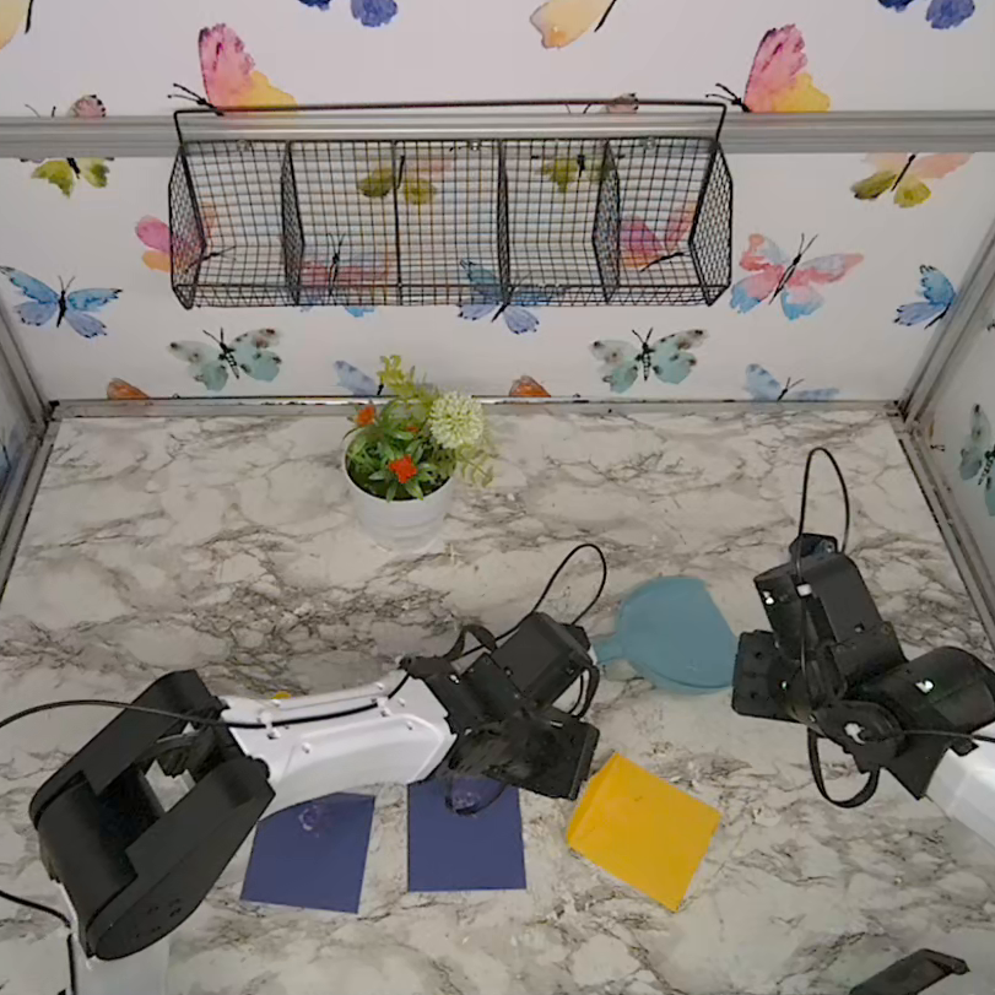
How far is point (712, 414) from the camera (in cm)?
123.0
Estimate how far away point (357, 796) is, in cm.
90.1
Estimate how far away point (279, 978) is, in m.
0.805
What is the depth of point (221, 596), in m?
1.054
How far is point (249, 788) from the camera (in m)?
0.471
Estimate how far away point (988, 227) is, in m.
1.058
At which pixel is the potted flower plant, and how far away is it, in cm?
(405, 450), 97.3 cm
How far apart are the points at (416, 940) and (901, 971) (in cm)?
39.0
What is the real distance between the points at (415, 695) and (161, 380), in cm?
77.0
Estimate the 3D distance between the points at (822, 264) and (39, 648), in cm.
100.8
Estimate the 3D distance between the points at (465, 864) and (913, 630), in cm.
56.1
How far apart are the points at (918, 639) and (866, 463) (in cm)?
26.1
